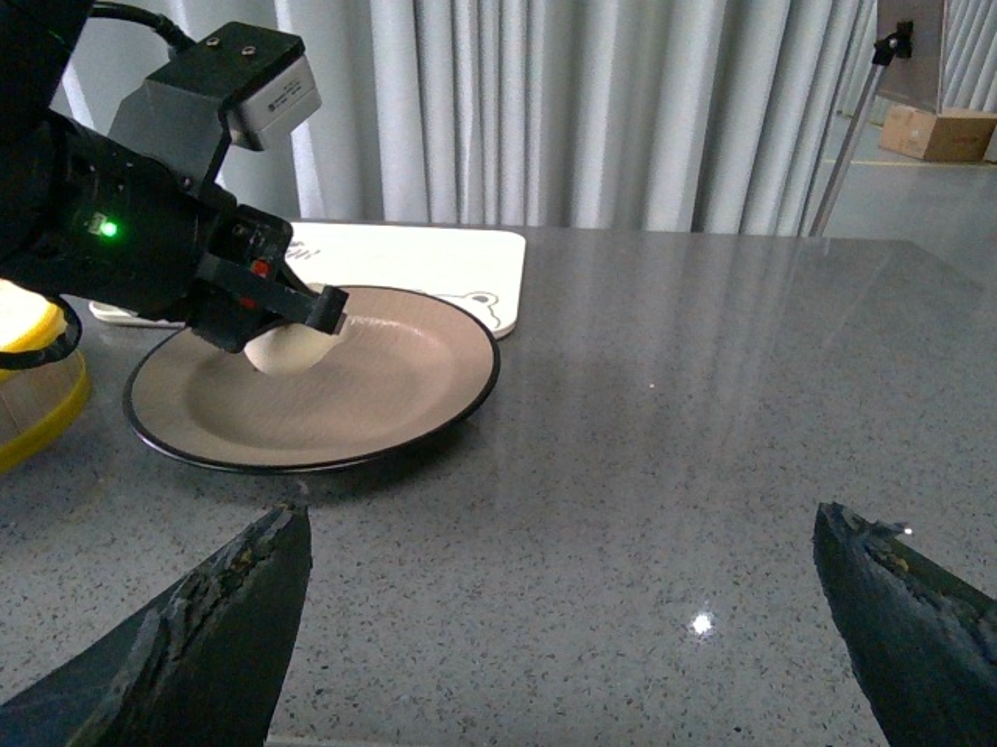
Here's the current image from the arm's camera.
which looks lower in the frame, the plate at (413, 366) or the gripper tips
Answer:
the gripper tips
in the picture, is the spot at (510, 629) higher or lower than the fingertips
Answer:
lower
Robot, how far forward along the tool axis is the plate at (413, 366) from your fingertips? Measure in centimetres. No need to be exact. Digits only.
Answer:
30
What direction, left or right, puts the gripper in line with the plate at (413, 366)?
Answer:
left
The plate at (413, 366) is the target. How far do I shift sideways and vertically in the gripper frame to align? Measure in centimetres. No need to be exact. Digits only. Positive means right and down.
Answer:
[-7, 14]
